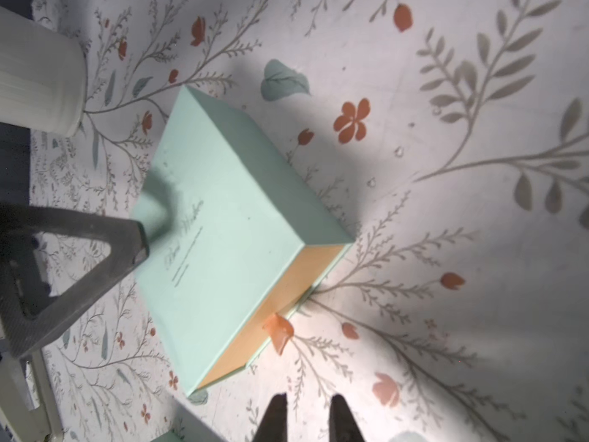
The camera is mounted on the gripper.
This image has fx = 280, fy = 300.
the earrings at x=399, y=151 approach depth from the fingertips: 1.9 in
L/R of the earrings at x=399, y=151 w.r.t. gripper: Right
